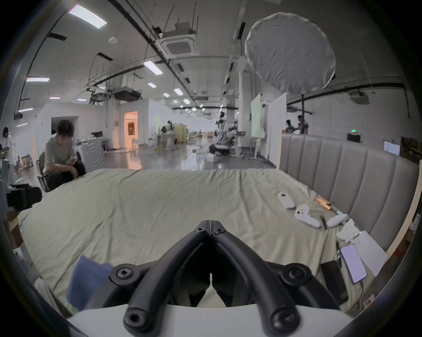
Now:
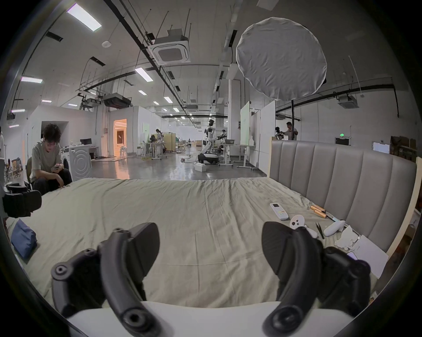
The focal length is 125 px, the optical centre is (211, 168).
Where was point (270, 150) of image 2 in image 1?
[280, 142]
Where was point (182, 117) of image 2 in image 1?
[193, 108]
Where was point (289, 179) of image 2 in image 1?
[297, 171]
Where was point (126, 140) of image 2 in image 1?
[137, 131]
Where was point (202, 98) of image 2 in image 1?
[212, 90]
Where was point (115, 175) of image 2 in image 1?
[127, 166]
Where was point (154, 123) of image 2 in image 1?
[165, 114]
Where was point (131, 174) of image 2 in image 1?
[143, 165]
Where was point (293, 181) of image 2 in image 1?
[301, 174]
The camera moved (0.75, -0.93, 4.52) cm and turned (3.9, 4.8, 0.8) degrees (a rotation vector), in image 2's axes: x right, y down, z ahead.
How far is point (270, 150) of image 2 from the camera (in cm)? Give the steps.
Same point in image 1: (280, 142)
Lens distortion: too large to triangulate
Depth by eye ≈ 103.4 cm
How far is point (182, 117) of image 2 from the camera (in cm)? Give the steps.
Same point in image 1: (193, 108)
Lens distortion: too large to triangulate
Depth by eye ≈ 695.4 cm
